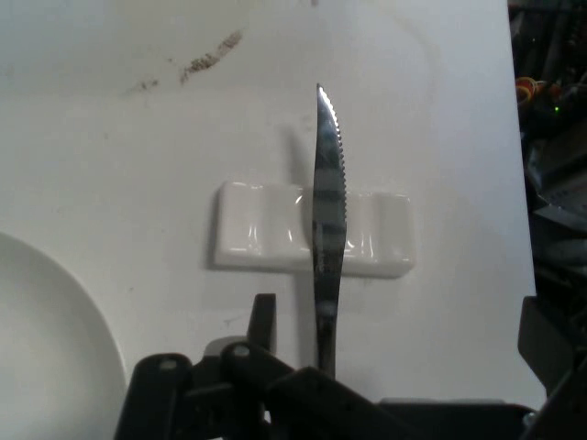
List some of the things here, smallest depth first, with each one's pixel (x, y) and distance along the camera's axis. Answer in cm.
- white plate: [61, 373]; 25.5 cm
- silver serrated knife: [328, 219]; 27.7 cm
- white ceramic cutlery rest: [262, 226]; 27.8 cm

